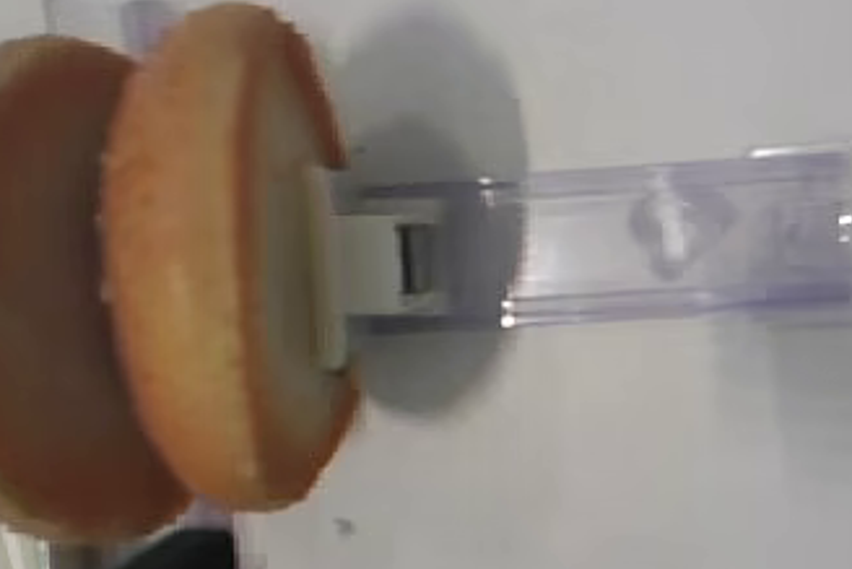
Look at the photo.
The image puts the racked domed sesame-seeded bun tops at a depth of eight inches.
The estimated length of the racked domed sesame-seeded bun tops is three inches.
